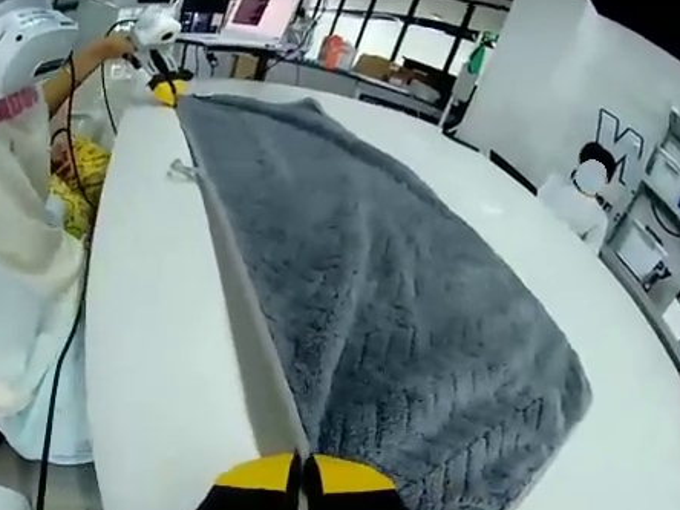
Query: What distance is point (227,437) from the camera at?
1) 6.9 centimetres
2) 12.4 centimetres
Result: 2
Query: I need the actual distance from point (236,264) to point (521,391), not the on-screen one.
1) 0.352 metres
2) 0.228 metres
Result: 2
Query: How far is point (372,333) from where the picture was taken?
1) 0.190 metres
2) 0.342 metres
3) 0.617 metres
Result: 1
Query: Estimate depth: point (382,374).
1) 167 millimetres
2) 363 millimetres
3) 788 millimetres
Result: 1
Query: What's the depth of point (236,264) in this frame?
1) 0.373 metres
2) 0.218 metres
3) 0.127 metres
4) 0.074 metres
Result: 2
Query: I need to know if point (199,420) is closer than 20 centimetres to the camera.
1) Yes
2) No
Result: 1
